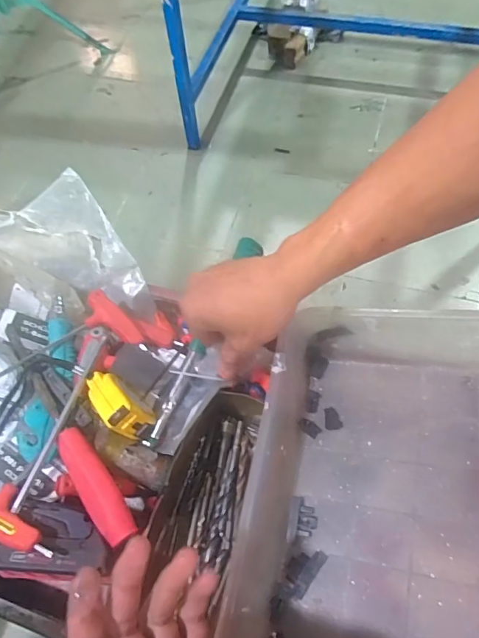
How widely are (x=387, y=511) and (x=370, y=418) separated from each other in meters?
0.09

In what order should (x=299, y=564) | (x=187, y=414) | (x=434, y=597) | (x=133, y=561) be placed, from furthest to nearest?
(x=187, y=414)
(x=299, y=564)
(x=434, y=597)
(x=133, y=561)

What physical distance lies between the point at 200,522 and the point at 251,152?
4.981 feet

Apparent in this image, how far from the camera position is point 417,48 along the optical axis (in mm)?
1956

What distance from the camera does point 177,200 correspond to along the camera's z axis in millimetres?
1624

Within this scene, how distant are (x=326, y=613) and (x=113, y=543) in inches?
7.57

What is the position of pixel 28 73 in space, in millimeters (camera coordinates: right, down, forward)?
(-958, -1099, 2157)

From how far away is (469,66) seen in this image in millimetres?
1880

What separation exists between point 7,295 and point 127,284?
0.409 feet

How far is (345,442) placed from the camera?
1.425ft

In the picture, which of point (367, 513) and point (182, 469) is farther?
point (182, 469)

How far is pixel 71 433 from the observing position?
0.40m

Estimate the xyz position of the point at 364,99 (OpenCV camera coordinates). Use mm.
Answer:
(496, -852, 1844)

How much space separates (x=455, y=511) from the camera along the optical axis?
0.38 meters

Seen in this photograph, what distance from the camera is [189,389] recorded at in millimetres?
460

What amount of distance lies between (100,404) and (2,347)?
124 millimetres

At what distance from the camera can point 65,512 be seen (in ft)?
1.24

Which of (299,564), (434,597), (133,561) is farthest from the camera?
(299,564)

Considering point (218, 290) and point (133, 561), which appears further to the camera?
point (218, 290)

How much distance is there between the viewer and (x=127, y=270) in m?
0.52

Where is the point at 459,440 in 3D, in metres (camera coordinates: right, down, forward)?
(0.206, 0.116, 0.405)

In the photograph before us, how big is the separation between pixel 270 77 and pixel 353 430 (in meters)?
1.84

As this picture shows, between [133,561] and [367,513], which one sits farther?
[367,513]
